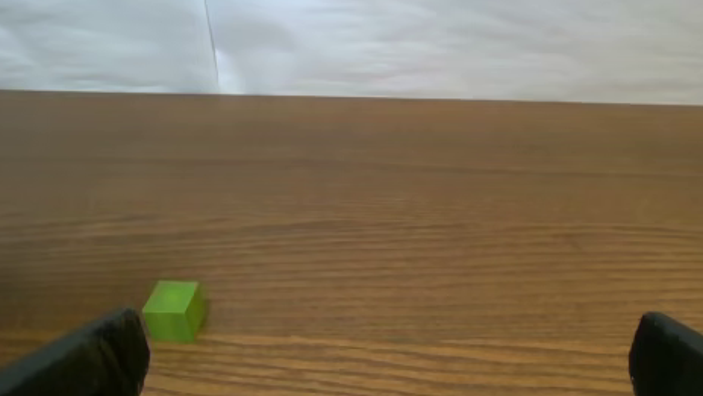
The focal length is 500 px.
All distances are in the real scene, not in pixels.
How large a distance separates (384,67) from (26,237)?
41.3 cm

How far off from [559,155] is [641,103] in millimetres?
203

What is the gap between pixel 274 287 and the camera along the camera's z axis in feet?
1.183

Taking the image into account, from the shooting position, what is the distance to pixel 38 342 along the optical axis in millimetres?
327

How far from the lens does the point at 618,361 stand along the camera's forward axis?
0.296m

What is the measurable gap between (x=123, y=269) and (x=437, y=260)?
236mm

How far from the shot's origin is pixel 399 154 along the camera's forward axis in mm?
520

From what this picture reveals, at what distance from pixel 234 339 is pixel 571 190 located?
32.7cm

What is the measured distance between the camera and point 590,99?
0.618 metres

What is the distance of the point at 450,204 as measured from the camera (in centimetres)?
44.1

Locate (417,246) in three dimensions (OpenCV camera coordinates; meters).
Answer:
(0.053, 0.038, 0.394)

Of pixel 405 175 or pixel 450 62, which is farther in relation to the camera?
pixel 450 62

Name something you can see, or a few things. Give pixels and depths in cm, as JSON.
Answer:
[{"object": "green cube", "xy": [174, 310], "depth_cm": 31.3}]

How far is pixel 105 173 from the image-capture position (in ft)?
1.627

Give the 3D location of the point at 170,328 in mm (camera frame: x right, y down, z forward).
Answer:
(-112, 81, 318)

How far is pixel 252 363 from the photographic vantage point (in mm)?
307

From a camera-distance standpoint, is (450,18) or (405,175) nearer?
(405,175)

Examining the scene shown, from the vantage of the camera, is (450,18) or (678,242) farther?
(450,18)
